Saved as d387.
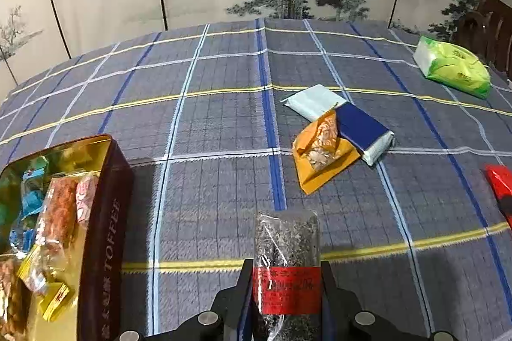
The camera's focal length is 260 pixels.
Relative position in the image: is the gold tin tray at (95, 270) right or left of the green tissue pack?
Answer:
left
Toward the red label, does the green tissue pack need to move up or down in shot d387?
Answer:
down
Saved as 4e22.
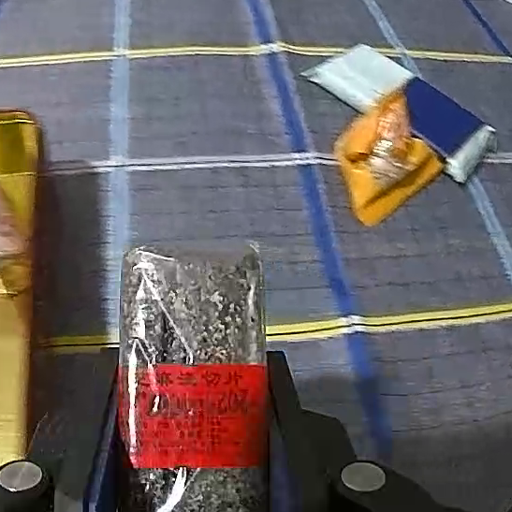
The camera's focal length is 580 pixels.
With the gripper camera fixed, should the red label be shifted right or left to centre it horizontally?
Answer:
right
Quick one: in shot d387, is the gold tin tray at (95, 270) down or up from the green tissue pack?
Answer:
down
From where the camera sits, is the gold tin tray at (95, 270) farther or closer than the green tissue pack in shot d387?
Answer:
closer
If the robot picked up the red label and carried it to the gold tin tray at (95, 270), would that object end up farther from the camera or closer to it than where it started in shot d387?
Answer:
farther
